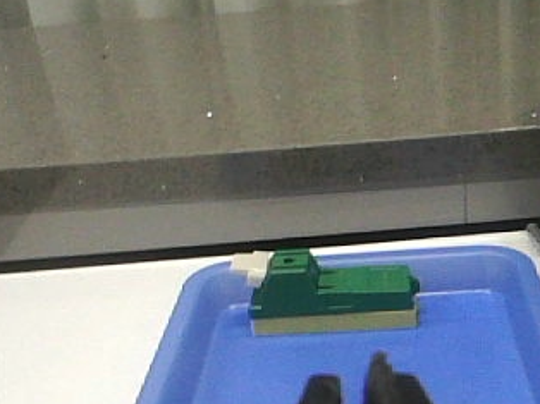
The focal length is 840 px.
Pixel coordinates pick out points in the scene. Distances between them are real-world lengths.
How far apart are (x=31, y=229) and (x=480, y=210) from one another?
38.7 cm

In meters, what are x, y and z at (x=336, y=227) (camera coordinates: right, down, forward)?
(0.058, 0.023, 0.738)

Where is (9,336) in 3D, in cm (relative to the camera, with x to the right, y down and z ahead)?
(-19.4, 10.2, 66.0)

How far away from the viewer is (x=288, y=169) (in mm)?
714

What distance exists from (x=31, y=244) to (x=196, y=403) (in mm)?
283

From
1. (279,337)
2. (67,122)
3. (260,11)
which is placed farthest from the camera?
(260,11)

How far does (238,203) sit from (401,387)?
0.623m

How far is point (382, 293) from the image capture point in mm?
582

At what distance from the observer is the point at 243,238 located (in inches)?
29.45

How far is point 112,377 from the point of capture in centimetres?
58.8

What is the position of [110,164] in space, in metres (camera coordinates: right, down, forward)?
(-0.130, -0.031, 0.721)

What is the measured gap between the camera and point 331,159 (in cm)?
70.7

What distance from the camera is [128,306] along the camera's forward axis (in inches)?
26.65

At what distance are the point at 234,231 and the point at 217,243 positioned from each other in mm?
19

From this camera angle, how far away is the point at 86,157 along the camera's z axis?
73.6 cm

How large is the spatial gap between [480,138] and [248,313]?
0.241 meters

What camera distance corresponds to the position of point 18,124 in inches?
33.21

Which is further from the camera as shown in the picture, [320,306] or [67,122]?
[67,122]

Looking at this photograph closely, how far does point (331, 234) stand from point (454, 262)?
0.146 m

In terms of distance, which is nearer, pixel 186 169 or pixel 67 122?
pixel 186 169

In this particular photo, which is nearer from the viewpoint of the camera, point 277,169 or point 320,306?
point 320,306

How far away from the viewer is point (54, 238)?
2.478ft

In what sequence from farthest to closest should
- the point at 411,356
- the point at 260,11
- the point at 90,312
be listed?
the point at 260,11 > the point at 90,312 > the point at 411,356
